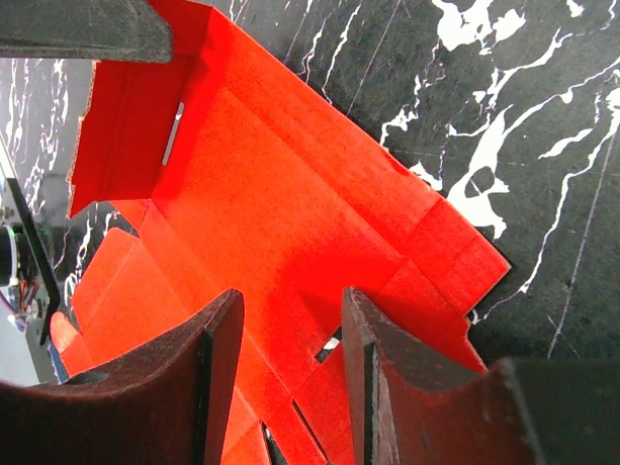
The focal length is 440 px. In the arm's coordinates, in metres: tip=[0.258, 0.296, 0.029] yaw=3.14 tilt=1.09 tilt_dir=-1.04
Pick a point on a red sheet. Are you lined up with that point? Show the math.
Red sheet: at (288, 192)
Where the gripper would land if it went straight down: (322, 293)
Error right in the image ≈ -0.016 m
Error up in the image ≈ 0.038 m
Image right, in the arm's axes = (cos(yaw), sin(yaw)) = (cos(3.14), sin(3.14)) = (-1.000, 0.002)
Image up, in the arm's axes = (-sin(yaw), cos(yaw)) = (-0.002, -1.000)
Move = error right × image right + error up × image up = -0.016 × (-1.000, 0.002) + 0.038 × (-0.002, -1.000) = (0.016, -0.038) m
New position = tip + move = (0.258, 0.296) + (0.016, -0.038) = (0.274, 0.258) m
Distance to move = √(0.016² + (-0.038)²) = 0.041 m
Lined up (within 0.02 m)? 0.041 ≥ 0.02, so no
